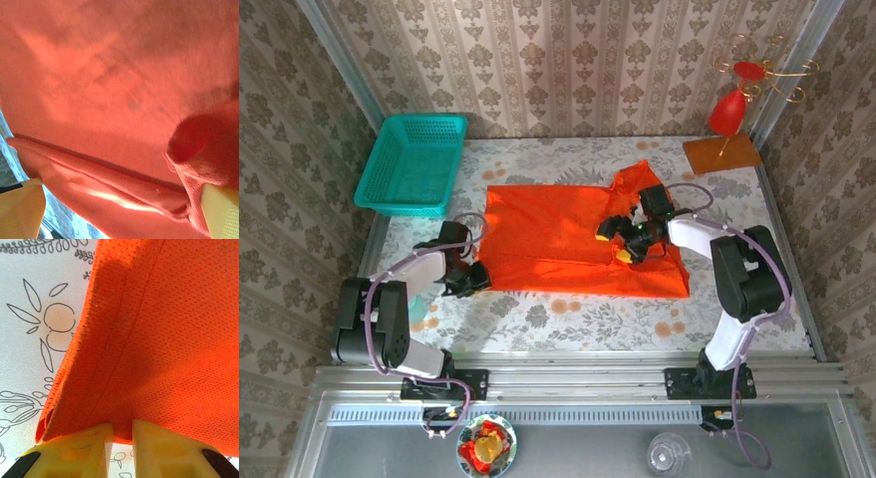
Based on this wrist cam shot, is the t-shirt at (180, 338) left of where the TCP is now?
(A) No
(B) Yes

(A) No

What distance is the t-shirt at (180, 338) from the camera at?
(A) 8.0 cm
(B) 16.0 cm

(A) 8.0 cm

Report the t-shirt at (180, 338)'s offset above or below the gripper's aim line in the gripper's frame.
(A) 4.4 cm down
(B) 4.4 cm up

(B) 4.4 cm up

